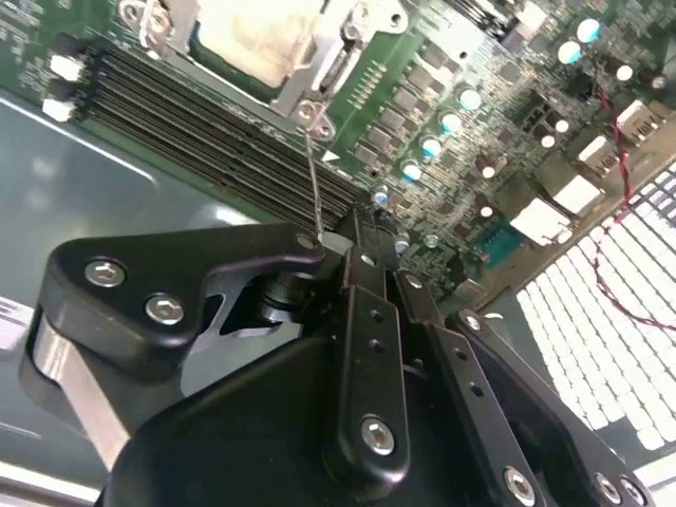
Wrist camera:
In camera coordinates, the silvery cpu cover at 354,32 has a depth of 0.170 m.
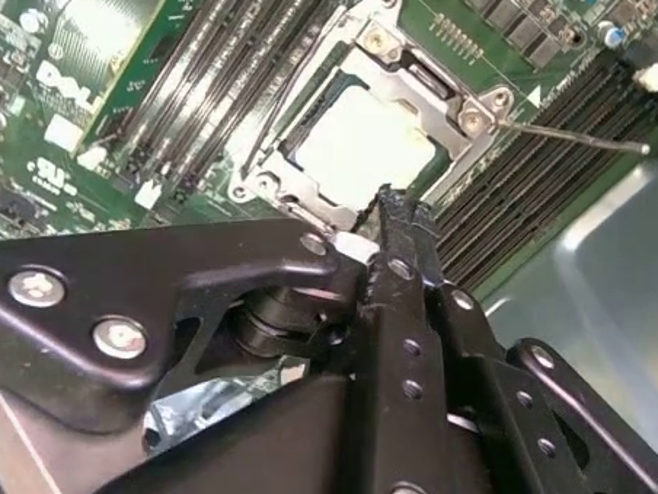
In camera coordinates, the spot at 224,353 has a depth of 0.104 m.
